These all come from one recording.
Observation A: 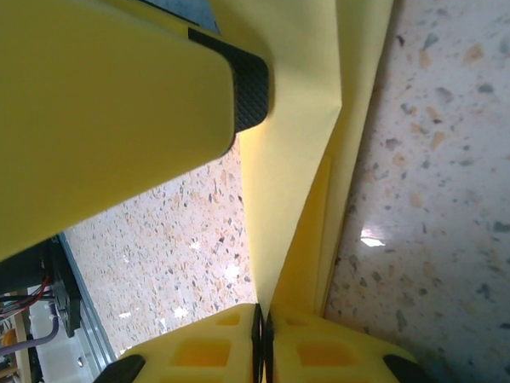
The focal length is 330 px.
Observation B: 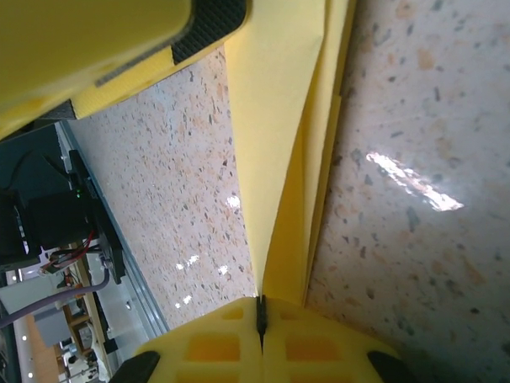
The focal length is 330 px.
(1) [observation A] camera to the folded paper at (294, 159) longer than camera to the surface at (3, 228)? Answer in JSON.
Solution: {"result": true}
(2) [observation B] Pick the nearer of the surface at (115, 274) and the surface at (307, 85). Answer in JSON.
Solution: {"result": "surface at (307, 85)"}
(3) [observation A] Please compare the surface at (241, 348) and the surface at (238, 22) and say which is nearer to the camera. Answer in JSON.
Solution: {"result": "surface at (241, 348)"}
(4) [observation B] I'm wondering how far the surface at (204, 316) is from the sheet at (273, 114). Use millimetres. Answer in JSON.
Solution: {"result_mm": 50}
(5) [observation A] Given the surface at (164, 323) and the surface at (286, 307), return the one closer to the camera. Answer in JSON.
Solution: {"result": "surface at (286, 307)"}
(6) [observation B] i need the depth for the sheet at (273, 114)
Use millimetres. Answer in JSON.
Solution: {"result_mm": 74}
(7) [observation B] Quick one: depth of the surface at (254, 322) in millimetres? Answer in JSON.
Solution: {"result_mm": 75}
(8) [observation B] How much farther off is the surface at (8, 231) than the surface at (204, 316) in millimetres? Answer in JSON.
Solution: {"result_mm": 255}
